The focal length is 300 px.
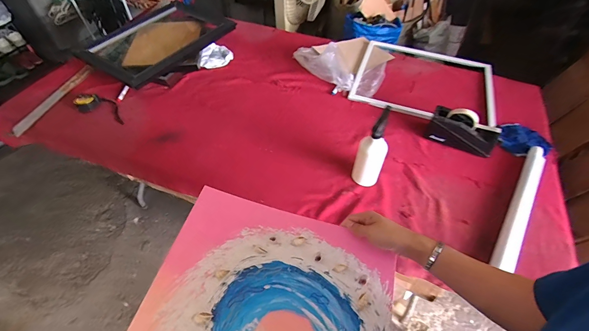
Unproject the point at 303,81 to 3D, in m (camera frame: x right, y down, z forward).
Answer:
(0.035, -0.323, 1.155)

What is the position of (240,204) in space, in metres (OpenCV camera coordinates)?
(-0.107, 0.078, 0.599)

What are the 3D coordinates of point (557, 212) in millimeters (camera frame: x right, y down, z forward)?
(730, 131, 839)

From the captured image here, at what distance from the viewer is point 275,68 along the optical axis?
1.22 metres

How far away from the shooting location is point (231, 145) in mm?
969

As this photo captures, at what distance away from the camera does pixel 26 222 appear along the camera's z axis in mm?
1630

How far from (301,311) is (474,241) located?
0.59 m

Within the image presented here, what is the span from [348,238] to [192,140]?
629 millimetres

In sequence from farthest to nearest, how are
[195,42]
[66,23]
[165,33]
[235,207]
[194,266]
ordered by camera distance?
1. [66,23]
2. [165,33]
3. [195,42]
4. [235,207]
5. [194,266]

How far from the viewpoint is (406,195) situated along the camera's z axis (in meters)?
0.86

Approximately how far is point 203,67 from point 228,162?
495mm

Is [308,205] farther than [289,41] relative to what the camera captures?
No

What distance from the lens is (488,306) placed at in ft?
1.53

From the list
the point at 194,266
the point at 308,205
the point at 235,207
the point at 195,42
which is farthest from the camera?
the point at 195,42

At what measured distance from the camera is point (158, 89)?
112.2 centimetres

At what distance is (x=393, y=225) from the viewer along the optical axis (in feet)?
1.75

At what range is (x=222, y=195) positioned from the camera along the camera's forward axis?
59.9cm

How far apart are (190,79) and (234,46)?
0.26 metres

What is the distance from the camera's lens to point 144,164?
947 millimetres

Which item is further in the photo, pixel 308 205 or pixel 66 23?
pixel 66 23

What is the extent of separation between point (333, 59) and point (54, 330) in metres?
1.61

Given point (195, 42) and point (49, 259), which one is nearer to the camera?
point (195, 42)

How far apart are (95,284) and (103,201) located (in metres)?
0.48
